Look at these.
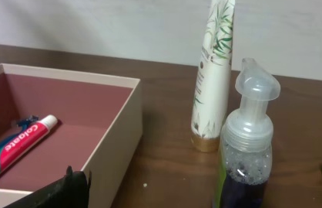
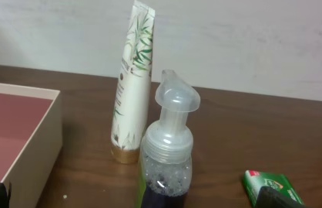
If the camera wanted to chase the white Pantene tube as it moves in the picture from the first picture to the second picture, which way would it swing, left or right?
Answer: Left
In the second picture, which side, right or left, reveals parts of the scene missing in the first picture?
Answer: Right
